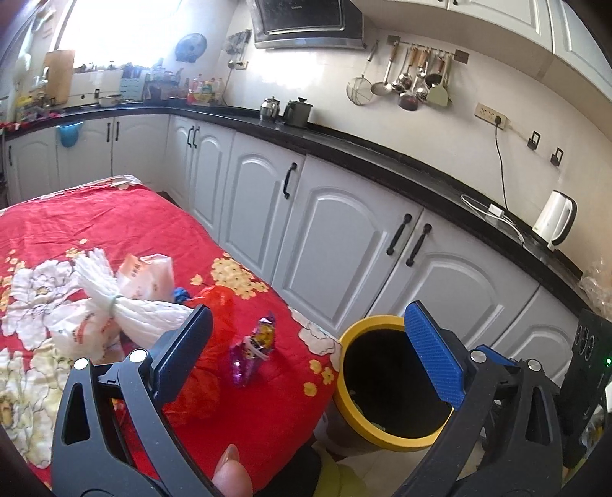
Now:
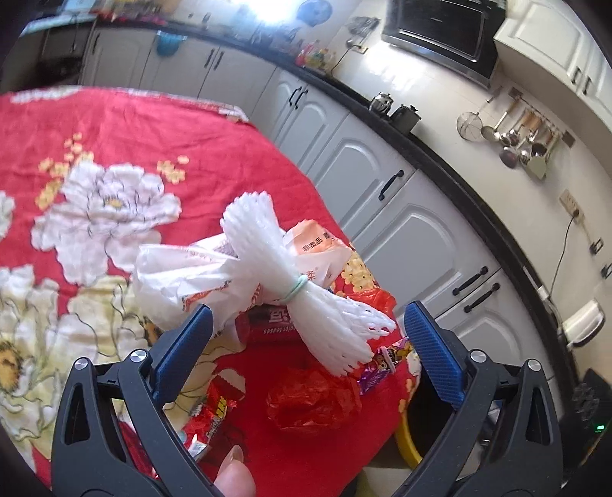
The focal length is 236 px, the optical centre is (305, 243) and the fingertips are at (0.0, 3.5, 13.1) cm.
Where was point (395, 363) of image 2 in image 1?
[260, 348]
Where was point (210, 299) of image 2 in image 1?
[89, 329]
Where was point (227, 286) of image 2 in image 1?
[89, 318]
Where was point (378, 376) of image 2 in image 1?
[251, 365]
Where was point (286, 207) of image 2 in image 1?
[163, 246]
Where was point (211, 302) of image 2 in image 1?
[93, 330]
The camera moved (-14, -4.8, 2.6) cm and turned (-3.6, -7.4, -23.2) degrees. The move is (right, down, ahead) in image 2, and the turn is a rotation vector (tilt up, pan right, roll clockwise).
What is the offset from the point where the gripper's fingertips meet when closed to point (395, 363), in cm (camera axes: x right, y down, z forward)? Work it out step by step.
In image 1: (260, 348)
Lens distortion: too large to triangulate
Estimated depth ~ 19.9 cm
Right of the camera ~ 8.9 cm
Down from the camera ~ 11.8 cm
Offset = (right, down, depth) - fingertips = (8.9, 11.8, 19.9) - (0.0, 3.5, 13.1) = (8.9, 8.3, 6.8) cm
Between the fingers? no
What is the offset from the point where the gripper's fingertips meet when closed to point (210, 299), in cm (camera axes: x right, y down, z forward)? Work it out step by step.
In image 1: (89, 329)
Lens distortion: too large to triangulate
Estimated depth ~ 14.0 cm
Right of the camera ~ -6.1 cm
Down from the camera ~ 3.6 cm
Offset = (right, down, depth) - fingertips = (-6.1, 3.6, 14.0) - (0.0, 3.5, 13.1) = (-6.1, 0.1, 0.9) cm
Between the fingers? no
